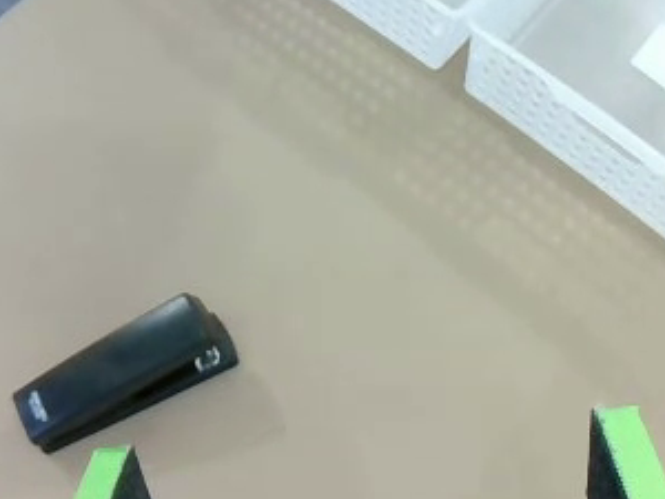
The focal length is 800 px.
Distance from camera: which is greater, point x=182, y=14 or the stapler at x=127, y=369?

It's point x=182, y=14.

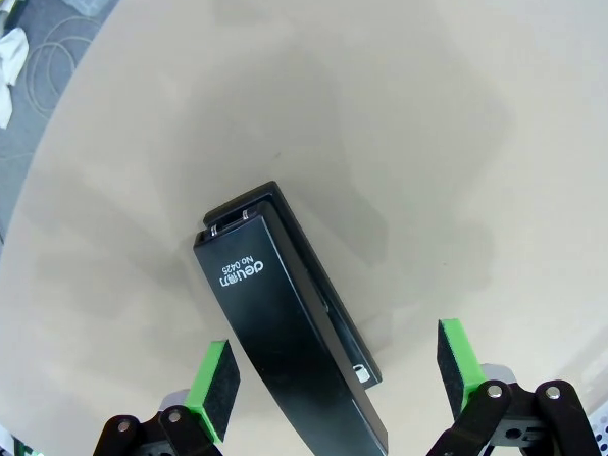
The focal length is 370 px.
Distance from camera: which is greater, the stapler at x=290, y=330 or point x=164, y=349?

It's point x=164, y=349.

